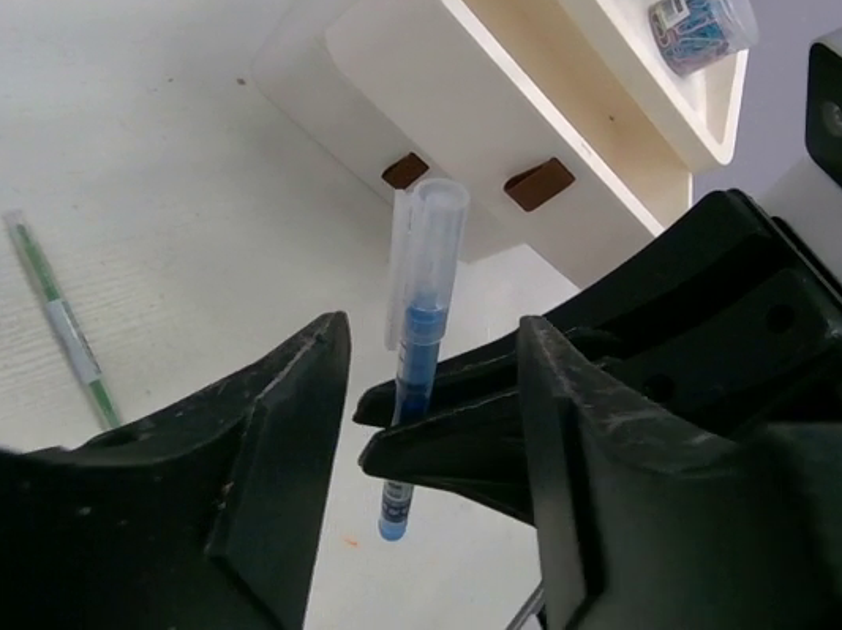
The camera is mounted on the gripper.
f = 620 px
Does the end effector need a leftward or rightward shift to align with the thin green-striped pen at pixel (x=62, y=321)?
left
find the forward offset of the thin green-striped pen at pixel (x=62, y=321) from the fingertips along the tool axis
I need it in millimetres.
101 millimetres
